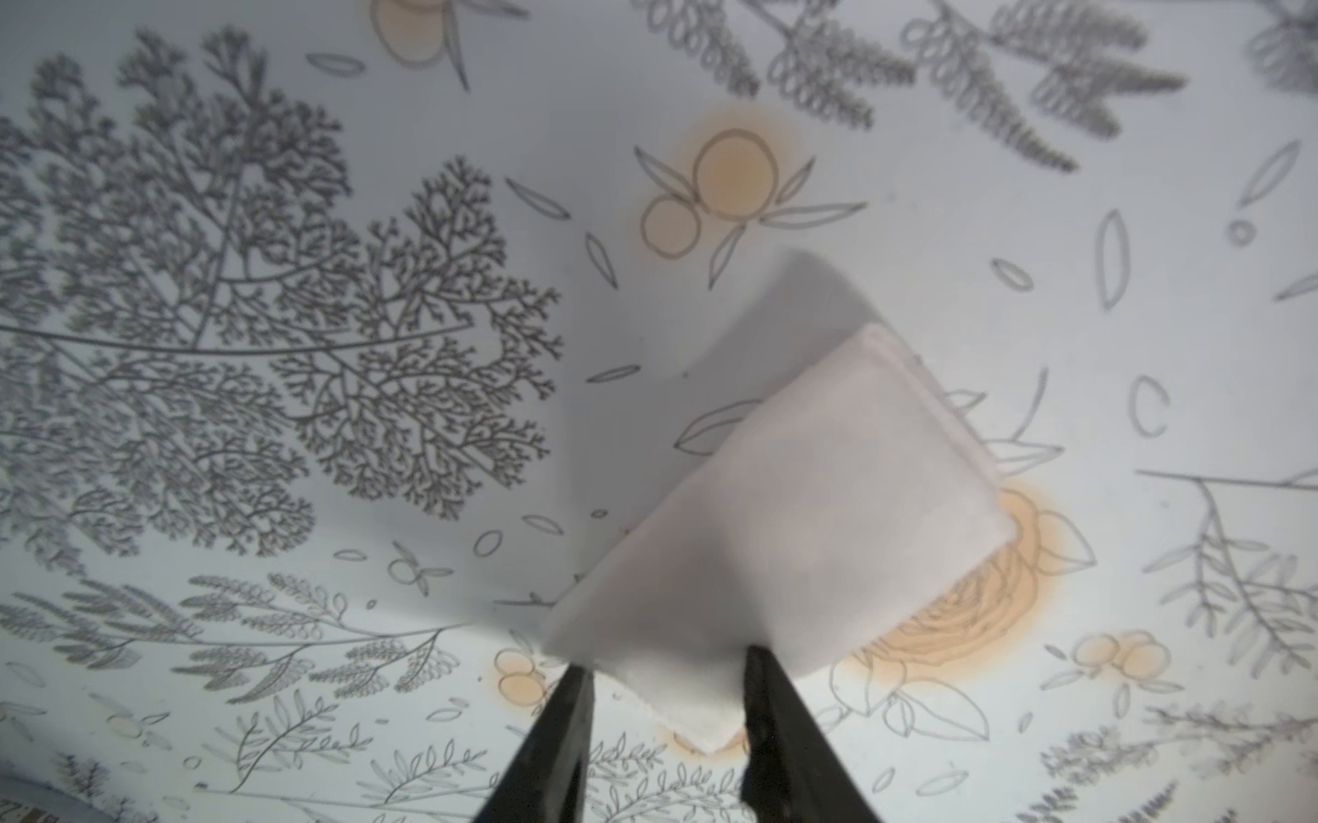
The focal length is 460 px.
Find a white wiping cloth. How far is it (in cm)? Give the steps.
Location: (839, 512)
Edges: (615, 677), (958, 417)
Size in the image = √((958 − 615)² + (677 − 417)²) = 430 px
Actual size ≈ 8.3 cm
Distance from the camera = focal length × actual size / size in the image = 460 × 8.3 / 430 = 8.9 cm
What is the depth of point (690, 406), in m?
0.079
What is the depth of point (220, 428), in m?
0.086
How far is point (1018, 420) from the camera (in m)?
0.077
